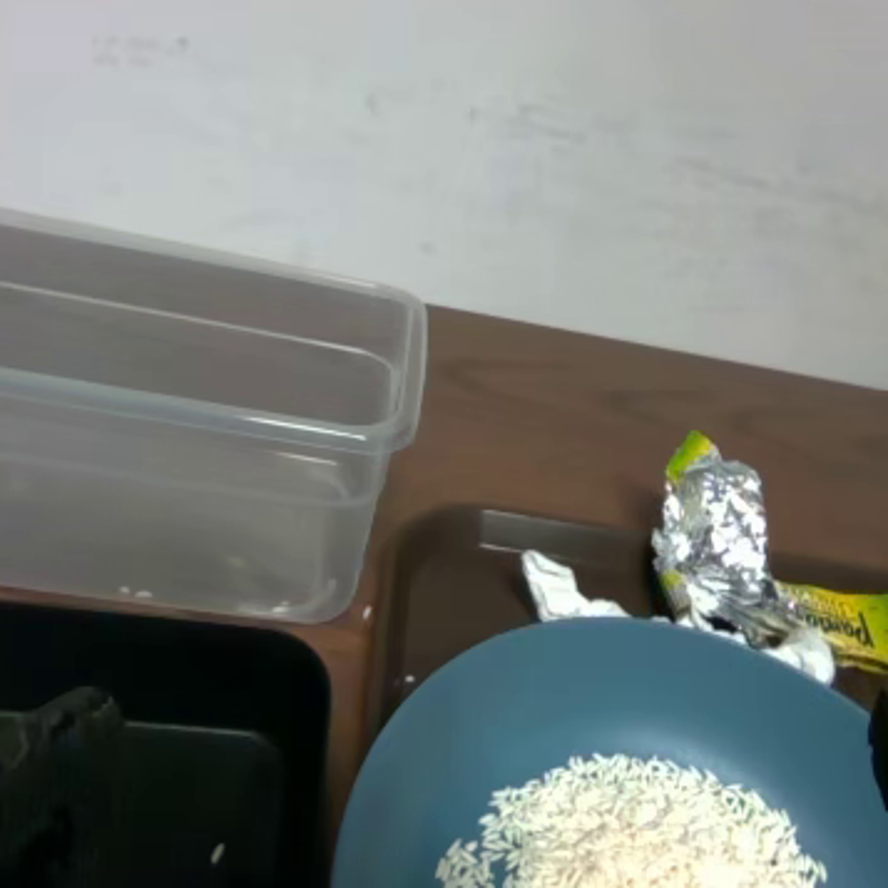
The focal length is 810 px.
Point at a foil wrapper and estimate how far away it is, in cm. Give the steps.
Pixel: (715, 565)
Opposite edges: (657, 560), (767, 527)
Apparent span = √((767 - 657)² + (560 - 527)²) = 115 px
True span ≈ 5.3 cm
Depth = focal length · true span / apparent span = 810 · 5.3 / 115 = 37.3 cm
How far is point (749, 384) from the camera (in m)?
0.63
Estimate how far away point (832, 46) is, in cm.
53.9
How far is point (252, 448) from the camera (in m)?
0.27
